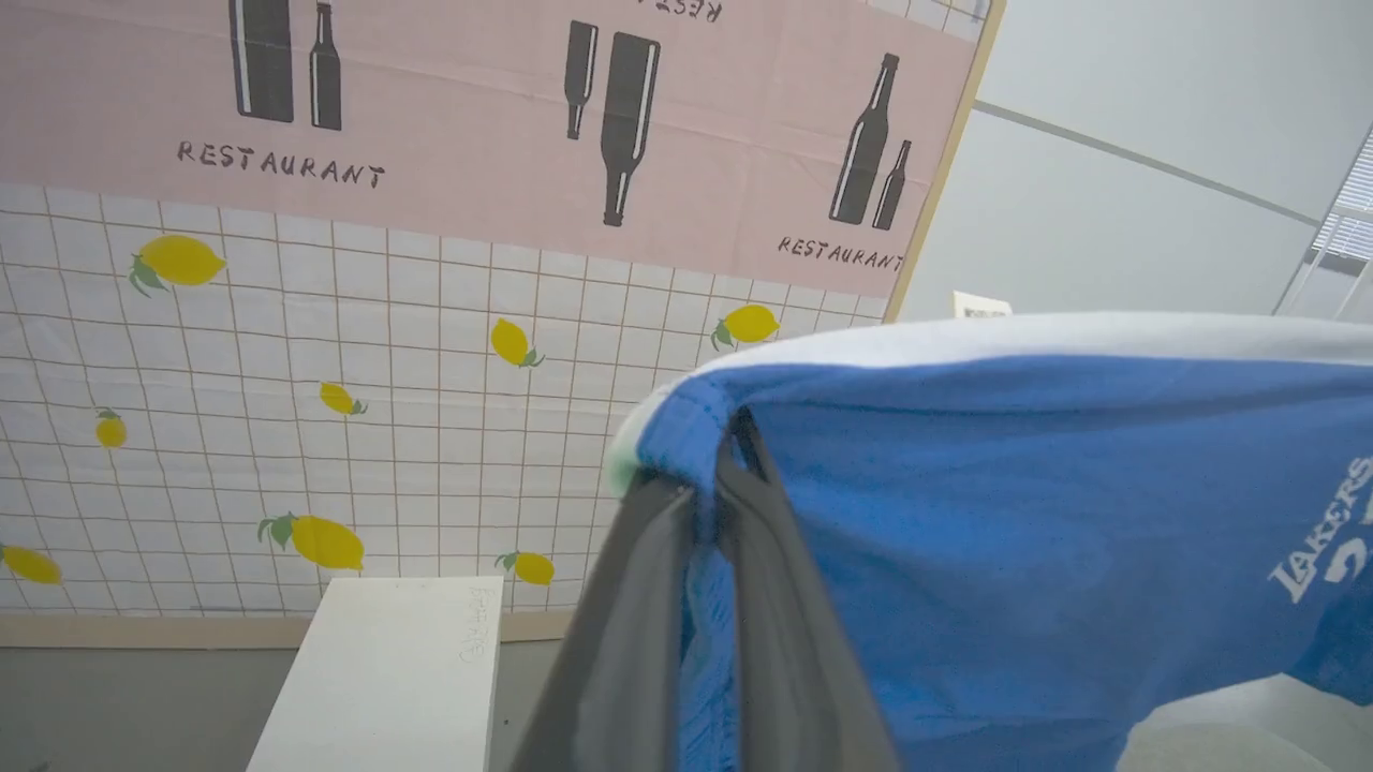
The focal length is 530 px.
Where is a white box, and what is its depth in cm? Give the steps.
Location: (386, 677)
Edge pixels: (288, 673), (496, 673)
Size in the image = 496 - 288 = 208 px
True size: about 21.9 cm
Distance from the camera = focal length * true size / size in the image = 530 * 21.9 / 208 = 55.8 cm
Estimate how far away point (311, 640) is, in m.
0.586
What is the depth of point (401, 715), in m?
0.530
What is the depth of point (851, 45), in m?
0.538
